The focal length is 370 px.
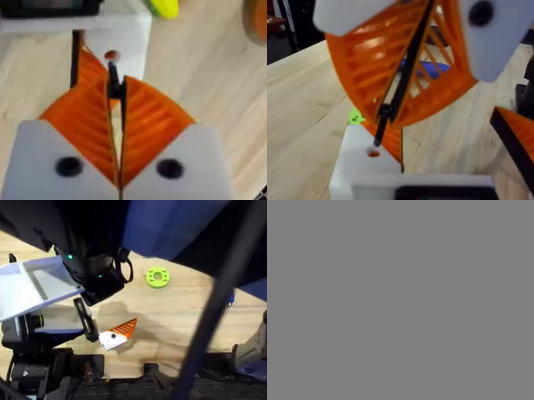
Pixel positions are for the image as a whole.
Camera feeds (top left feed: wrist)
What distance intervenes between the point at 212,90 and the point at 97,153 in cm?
39.4

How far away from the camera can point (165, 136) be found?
0.170 metres

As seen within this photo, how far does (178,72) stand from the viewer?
486mm

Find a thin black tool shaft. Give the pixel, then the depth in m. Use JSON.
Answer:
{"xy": [113, 85], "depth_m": 0.189}

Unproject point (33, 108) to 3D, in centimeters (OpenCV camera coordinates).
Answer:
(-12.0, 1.0, 43.3)

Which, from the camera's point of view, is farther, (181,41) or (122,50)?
(181,41)

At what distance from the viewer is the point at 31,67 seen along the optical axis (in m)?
0.401

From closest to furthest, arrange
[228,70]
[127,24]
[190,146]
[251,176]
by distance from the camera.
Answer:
[190,146] < [127,24] < [228,70] < [251,176]

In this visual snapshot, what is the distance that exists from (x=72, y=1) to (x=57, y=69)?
24.8cm

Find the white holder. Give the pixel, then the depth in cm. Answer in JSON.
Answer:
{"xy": [126, 26], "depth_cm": 20.2}

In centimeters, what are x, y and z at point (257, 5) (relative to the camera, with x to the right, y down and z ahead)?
(14.8, -11.4, 44.1)

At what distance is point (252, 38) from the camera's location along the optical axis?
0.500 m

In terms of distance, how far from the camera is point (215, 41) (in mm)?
480

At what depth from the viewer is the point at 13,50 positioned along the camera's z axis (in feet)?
1.255

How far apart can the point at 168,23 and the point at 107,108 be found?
0.925 feet

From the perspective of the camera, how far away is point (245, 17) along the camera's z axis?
0.476 meters

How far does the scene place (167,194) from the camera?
0.140m

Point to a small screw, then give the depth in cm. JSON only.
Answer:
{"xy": [111, 56], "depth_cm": 22.2}

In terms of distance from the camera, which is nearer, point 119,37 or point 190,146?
point 190,146

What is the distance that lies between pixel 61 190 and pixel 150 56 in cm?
33.4
